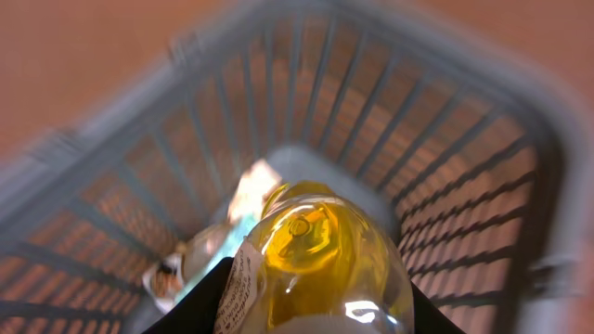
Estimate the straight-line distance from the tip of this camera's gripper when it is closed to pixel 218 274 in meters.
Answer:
0.026

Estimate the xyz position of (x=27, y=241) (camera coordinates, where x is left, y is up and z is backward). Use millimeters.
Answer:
(164, -45, -181)

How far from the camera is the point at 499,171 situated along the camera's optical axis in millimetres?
277

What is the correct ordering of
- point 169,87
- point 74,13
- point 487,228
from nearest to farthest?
1. point 169,87
2. point 487,228
3. point 74,13

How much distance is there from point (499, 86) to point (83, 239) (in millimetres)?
353

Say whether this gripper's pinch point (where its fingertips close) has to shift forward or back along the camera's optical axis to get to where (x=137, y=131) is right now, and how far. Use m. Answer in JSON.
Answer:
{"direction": "forward", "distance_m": 0.118}

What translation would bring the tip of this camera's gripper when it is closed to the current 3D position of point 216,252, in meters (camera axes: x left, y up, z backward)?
(0.093, -0.064, -0.252)

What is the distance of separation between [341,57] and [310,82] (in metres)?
0.055

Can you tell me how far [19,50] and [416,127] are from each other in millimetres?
397

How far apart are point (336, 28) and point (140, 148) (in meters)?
0.214

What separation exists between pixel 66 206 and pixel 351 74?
281 mm

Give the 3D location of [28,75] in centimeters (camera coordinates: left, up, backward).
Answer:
(25.6, 8.8, -28.4)

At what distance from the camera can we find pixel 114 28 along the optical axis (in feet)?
1.062

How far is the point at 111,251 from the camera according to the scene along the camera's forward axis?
259 millimetres

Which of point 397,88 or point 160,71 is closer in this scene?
point 160,71

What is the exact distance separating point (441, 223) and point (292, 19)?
0.884ft

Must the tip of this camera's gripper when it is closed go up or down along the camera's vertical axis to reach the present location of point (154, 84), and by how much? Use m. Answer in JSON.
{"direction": "up", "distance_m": 0.092}

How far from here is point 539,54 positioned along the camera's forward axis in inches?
14.43

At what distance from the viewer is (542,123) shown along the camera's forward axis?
0.788 feet

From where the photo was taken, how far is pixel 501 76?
249 mm

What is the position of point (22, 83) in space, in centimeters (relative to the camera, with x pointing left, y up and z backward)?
(26.0, 8.0, -28.2)

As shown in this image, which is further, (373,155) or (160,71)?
(373,155)

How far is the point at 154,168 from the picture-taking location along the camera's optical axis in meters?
0.250

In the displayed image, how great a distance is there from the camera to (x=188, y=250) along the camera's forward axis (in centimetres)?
37.0

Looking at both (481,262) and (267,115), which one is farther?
(267,115)

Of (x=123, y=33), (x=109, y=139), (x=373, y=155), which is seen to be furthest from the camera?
(x=373, y=155)

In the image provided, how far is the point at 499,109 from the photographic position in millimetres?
264
